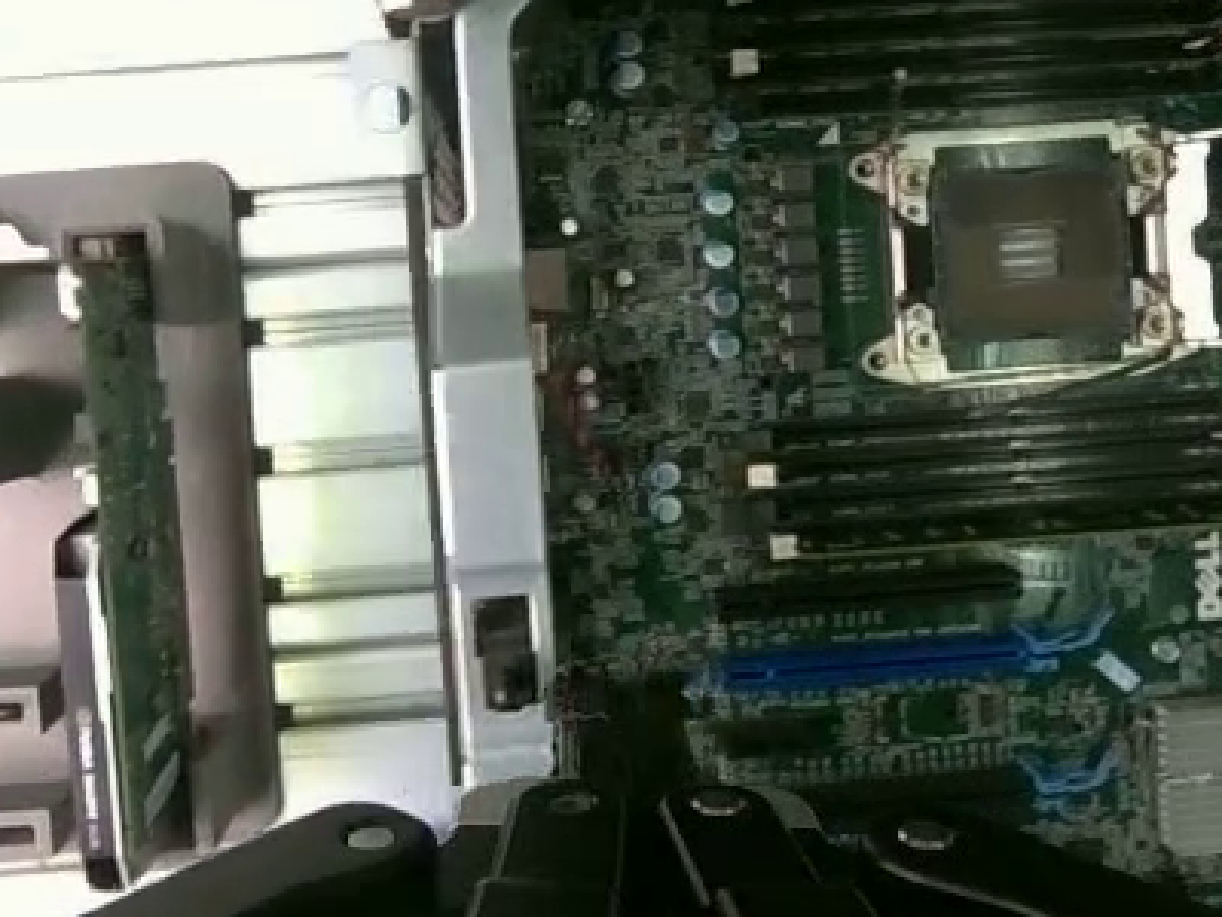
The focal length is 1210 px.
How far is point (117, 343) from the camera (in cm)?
30.1
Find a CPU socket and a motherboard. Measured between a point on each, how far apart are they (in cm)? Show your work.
CPU socket: at (1028, 246), depth ≈ 35.4 cm
Motherboard: at (1015, 328), depth ≈ 35.5 cm
Offset in the image plane ≈ 2.5 cm
Depth offset = 35.5 - 35.4 = 0.1 cm
Distance = √(offset in the image plane² + depth offset²) = √(2.5² + 0.1²) = 2.5 cm
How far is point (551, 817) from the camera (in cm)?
10.6
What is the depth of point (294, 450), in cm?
37.1
